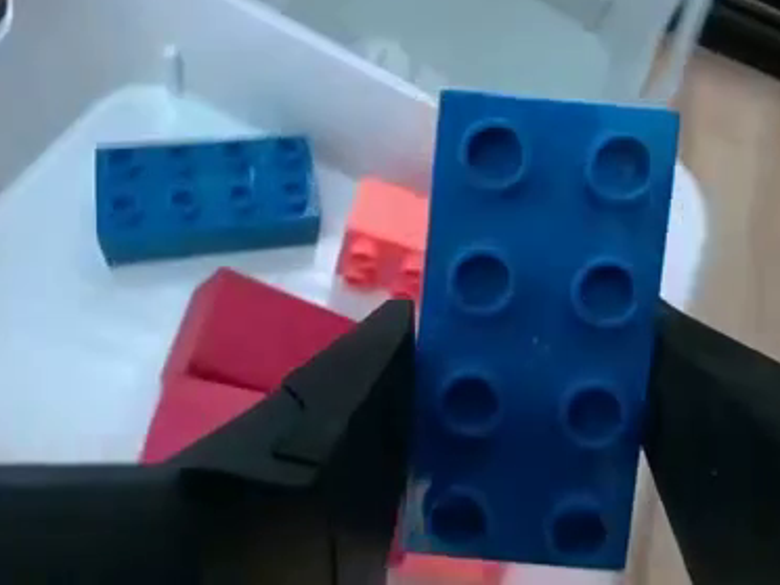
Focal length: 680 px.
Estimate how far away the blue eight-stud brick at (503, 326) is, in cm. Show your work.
Real size ≈ 3.2 cm
Opposite edges: (418, 317), (652, 342)
Apparent size = √((652 − 418)² + (342 − 317)²) = 235 px
Depth = focal length × real size ÷ apparent size = 680 × 3.2 ÷ 235 = 9.3 cm
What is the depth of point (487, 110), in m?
0.089
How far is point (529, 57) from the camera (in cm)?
30.5
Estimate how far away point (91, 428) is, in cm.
18.4
